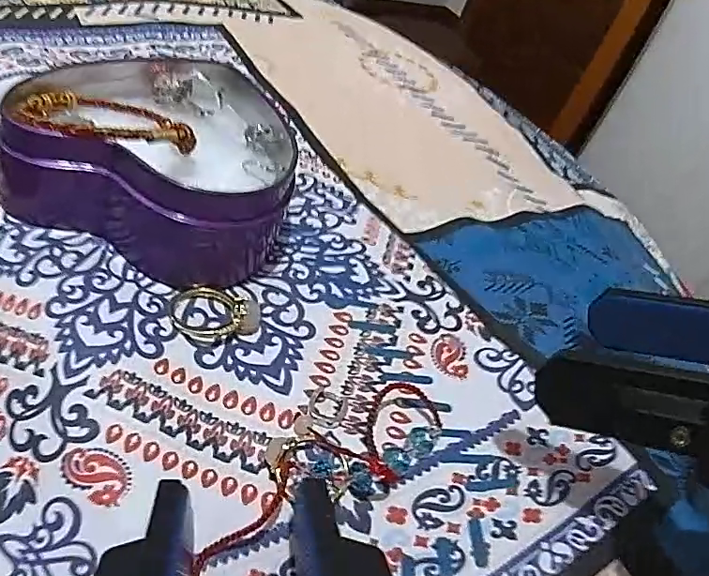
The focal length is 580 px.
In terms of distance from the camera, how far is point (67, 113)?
0.177 m

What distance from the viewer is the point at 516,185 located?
0.963ft

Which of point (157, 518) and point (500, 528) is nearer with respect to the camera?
point (157, 518)

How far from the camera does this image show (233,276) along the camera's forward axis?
171 mm

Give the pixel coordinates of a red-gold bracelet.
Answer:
(104, 115)

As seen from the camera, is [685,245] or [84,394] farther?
[685,245]

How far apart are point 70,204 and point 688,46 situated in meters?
1.211

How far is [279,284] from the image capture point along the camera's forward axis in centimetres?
17.9

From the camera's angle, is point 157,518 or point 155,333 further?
point 155,333

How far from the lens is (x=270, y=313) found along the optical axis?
17.1 cm

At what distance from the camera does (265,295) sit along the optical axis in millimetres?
175

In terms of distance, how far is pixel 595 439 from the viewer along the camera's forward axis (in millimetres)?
151

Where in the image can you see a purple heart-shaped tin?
(142,199)

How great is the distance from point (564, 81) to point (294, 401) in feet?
6.348

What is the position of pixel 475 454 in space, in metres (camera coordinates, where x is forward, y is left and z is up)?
(0.148, -0.034, -0.043)

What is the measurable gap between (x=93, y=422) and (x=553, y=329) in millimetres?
146

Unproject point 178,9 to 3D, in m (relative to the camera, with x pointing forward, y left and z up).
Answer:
(0.313, 0.099, 0.174)

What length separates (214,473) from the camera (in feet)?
0.425

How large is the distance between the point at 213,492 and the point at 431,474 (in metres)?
0.056
